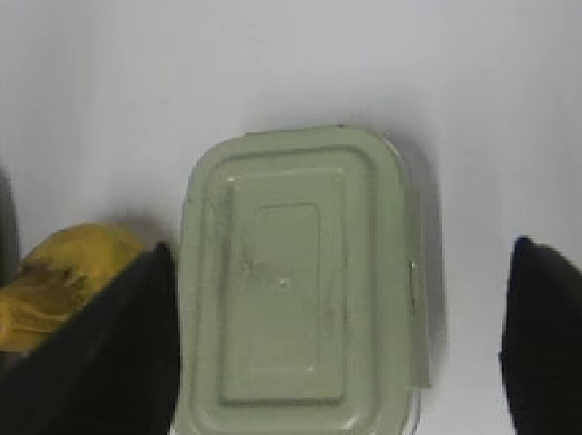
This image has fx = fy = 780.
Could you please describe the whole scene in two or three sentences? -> A rectangular container with rounded corners rests on a plain, pale surface, seen from above between two dark gripper fingers. To its left is a crinkled-looking object, partly hidden behind one of the fingers. The edge of something else is just visible at the far left, but too little of it shows to say what it is.
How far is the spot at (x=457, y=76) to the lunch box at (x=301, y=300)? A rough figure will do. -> around 146 mm
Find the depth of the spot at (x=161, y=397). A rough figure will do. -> around 114 mm
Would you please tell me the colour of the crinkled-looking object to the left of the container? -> Golden yellow
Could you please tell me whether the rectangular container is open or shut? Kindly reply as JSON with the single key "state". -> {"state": "shut"}
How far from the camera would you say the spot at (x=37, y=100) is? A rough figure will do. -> around 469 mm
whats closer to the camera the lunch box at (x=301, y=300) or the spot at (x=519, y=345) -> the spot at (x=519, y=345)
